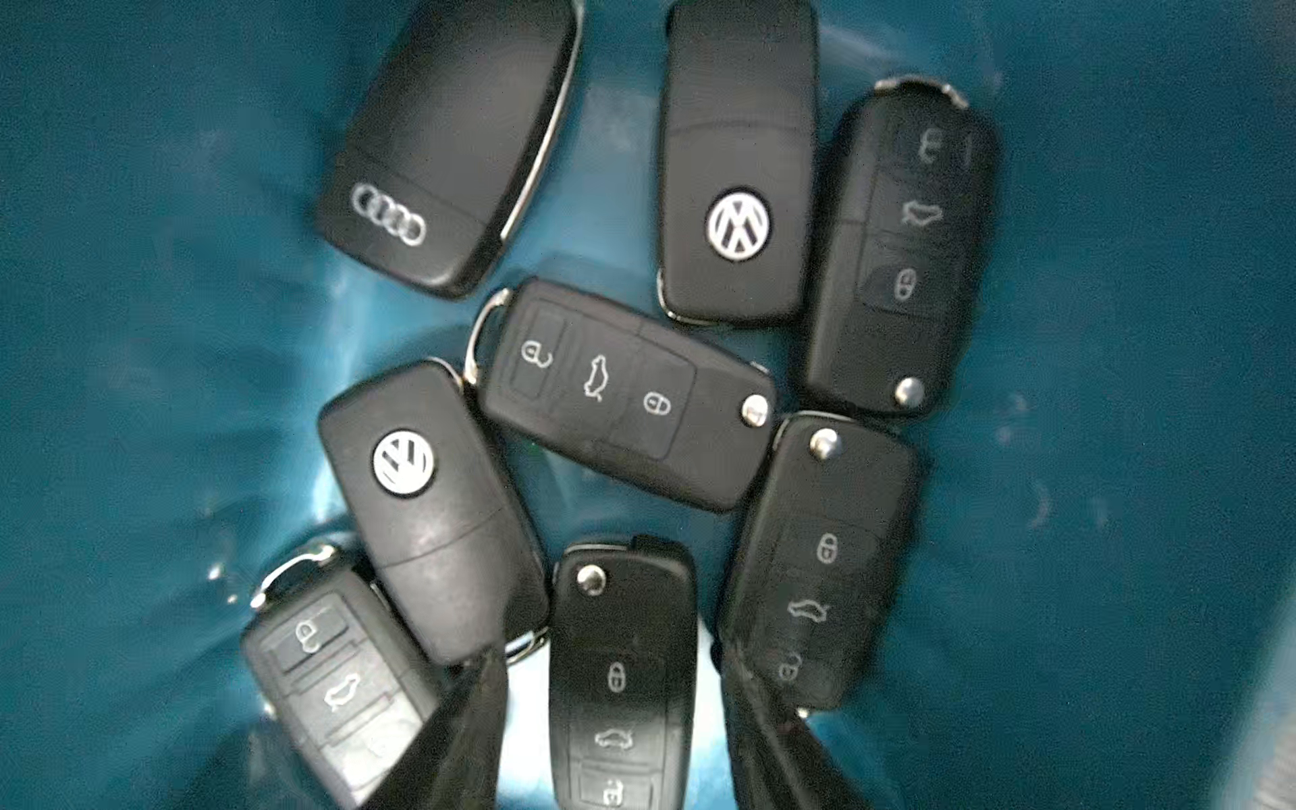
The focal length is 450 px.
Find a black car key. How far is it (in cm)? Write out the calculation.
Location: (623, 653)
Edges: (550, 673), (695, 673)
Apparent size = 695 - 550 = 145 px
Physical size ≈ 3.0 cm
Distance = focal length × physical size / apparent size = 450 × 3.0 / 145 = 9.3 cm
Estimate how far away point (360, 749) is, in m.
0.093
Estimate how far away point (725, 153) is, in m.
0.086
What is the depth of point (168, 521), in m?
0.082
